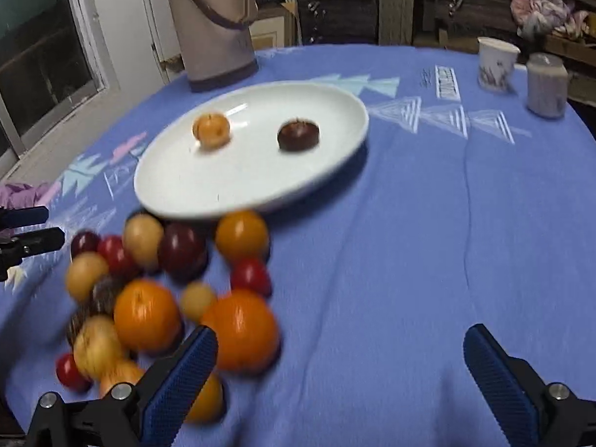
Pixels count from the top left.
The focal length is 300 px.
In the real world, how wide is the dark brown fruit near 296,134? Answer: 1.6 in
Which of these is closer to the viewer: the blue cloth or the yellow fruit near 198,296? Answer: the yellow fruit
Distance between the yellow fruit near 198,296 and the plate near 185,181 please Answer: 6.6 in
